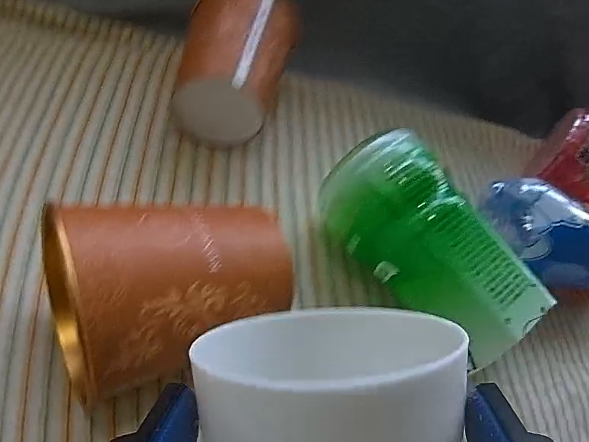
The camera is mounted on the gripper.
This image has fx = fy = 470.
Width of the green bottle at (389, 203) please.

roughly 5.6 cm

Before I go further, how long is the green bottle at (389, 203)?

roughly 11.7 cm

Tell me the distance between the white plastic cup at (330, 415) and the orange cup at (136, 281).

roughly 7.8 cm

